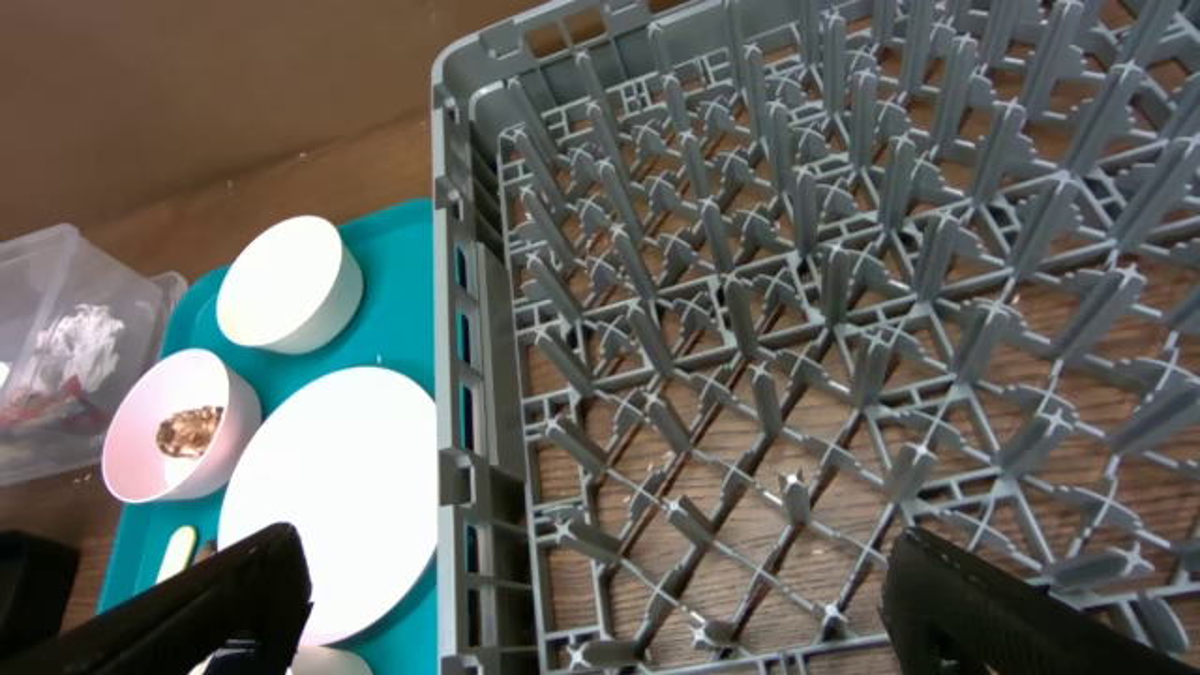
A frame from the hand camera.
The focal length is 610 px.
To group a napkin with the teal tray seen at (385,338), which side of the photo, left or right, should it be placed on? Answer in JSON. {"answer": "left"}
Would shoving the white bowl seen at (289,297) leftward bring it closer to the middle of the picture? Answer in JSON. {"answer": "no"}
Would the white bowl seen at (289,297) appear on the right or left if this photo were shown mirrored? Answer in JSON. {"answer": "right"}
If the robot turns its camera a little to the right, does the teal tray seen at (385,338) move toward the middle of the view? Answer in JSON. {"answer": "no"}
